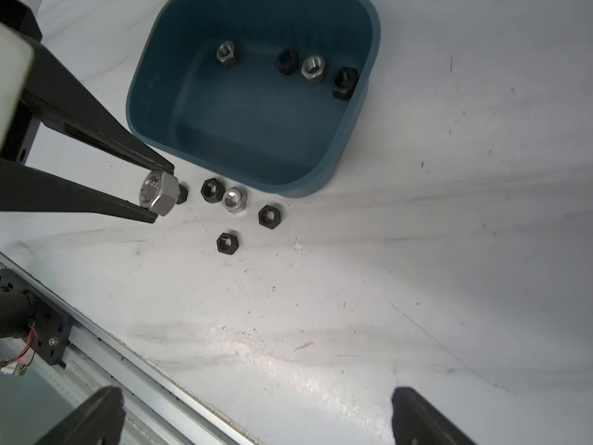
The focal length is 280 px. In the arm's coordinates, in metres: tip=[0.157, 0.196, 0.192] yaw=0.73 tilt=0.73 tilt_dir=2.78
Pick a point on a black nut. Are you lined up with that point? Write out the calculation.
Black nut: pixel (346, 77)
Spot straight below the gripper: (333, 335)
Error right in the image ≈ 0.023 m
Error up in the image ≈ 0.225 m
Image right, in the arm's axes = (cos(yaw), sin(yaw)) = (cos(0.73), sin(0.73)) = (0.745, 0.667)
Image up, in the arm's axes = (-sin(yaw), cos(yaw)) = (-0.667, 0.745)
Move = error right × image right + error up × image up = 0.023 × (0.745, 0.667) + 0.225 × (-0.667, 0.745) = (-0.133, 0.183) m
Target = tip + move = (0.157, 0.196) + (-0.133, 0.183) = (0.024, 0.379) m
Length of the move = √((-0.133)² + 0.183²) = 0.226 m
Lined up (within 0.02 m)? 0.226 ≥ 0.02, so no
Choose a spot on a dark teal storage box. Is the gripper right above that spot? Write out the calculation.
Dark teal storage box: pixel (247, 121)
Spot straight below the gripper: (333, 335)
Error right in the image ≈ -0.086 m
Error up in the image ≈ 0.214 m
Image right, in the arm's axes = (cos(yaw), sin(yaw)) = (cos(0.73), sin(0.73)) = (0.745, 0.667)
Image up, in the arm's axes = (-sin(yaw), cos(yaw)) = (-0.667, 0.745)
Move = error right × image right + error up × image up = -0.086 × (0.745, 0.667) + 0.214 × (-0.667, 0.745) = (-0.207, 0.102) m
Target = tip + move = (0.157, 0.196) + (-0.207, 0.102) = (-0.050, 0.298) m
Length of the move = √((-0.207)² + 0.102²) = 0.231 m
Lined up (within 0.02 m)? 0.231 ≥ 0.02, so no
